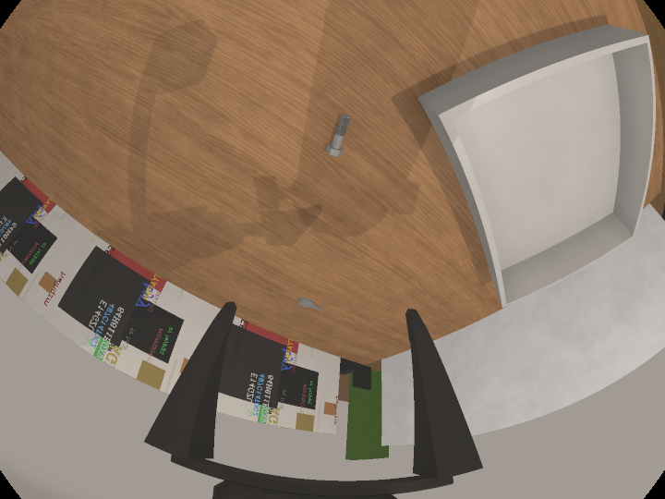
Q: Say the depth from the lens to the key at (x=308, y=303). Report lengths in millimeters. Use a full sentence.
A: In this image, the depth of the key at (x=308, y=303) is roughly 390 mm.
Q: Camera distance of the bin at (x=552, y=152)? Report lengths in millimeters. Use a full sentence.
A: The distance from the camera to the bin at (x=552, y=152) is 174 mm.
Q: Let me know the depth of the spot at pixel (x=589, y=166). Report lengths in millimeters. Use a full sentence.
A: The spot at pixel (x=589, y=166) lies at roughly 169 mm from the camera.
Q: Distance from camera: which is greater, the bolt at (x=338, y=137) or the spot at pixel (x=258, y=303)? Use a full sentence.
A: From the camera's viewpoint, the farther of the bolt at (x=338, y=137) and the spot at pixel (x=258, y=303) is the spot at pixel (x=258, y=303).
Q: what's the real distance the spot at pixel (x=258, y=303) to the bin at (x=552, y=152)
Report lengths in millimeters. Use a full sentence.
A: As the crow flies, the spot at pixel (x=258, y=303) to the bin at (x=552, y=152) is 474 mm.
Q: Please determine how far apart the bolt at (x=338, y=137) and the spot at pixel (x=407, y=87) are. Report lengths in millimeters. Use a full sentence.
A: The segment joining the bolt at (x=338, y=137) and the spot at pixel (x=407, y=87) has a length of 73 mm.
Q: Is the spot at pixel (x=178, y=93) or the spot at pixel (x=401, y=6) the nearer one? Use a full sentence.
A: Of the spot at pixel (x=178, y=93) and the spot at pixel (x=401, y=6), the camera is closer to the spot at pixel (x=401, y=6).
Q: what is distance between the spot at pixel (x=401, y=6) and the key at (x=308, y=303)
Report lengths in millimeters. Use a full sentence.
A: The distance from the spot at pixel (x=401, y=6) to the key at (x=308, y=303) is 392 mm.
